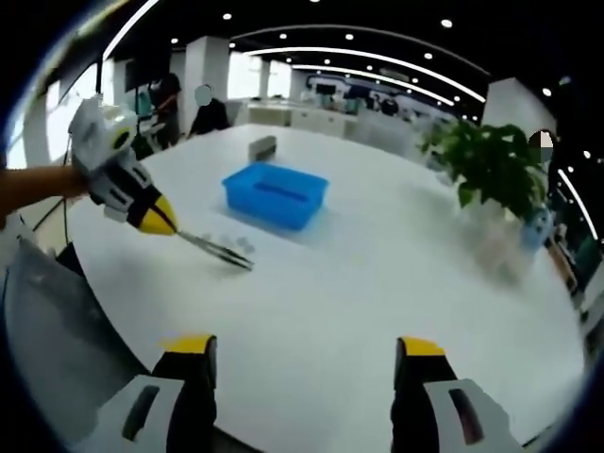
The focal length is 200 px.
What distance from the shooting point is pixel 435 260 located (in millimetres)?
322

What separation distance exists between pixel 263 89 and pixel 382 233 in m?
6.06

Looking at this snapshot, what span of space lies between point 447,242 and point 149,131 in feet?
8.10

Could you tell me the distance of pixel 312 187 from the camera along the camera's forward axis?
395mm

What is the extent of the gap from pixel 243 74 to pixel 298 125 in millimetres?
3279

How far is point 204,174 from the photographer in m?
0.47

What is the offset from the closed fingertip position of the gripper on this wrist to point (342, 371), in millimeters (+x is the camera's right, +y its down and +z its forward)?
(35, 74, 49)

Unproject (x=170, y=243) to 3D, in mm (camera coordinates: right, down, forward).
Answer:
(-220, 4, 276)

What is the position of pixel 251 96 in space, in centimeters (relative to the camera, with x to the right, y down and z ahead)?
(-145.8, -394.7, 431.5)

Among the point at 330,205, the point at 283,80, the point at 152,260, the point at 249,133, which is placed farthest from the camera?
the point at 283,80

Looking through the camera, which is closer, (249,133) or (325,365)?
(325,365)

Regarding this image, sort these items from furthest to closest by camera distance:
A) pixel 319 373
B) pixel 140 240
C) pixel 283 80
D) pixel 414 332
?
pixel 283 80 → pixel 140 240 → pixel 414 332 → pixel 319 373

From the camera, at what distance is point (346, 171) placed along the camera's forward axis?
0.59 m

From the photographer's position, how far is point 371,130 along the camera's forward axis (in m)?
1.32

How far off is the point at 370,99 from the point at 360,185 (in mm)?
4944

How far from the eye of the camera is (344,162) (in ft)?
2.13

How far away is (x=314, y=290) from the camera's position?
25.0 centimetres

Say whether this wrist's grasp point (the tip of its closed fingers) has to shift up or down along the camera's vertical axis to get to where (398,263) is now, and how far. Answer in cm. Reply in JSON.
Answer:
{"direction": "up", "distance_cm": 2.3}

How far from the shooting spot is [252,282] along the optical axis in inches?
9.71

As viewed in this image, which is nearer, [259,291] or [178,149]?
[259,291]

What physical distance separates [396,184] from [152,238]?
66.1 centimetres

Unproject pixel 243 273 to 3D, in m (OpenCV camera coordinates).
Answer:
(-0.082, 0.044, 0.256)

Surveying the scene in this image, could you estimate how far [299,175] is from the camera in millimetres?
394

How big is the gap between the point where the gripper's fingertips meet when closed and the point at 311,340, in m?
0.09

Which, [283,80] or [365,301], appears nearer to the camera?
[365,301]

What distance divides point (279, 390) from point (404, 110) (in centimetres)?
585.1

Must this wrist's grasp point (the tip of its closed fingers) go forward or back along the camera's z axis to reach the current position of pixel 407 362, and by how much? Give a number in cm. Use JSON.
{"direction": "back", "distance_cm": 5.6}
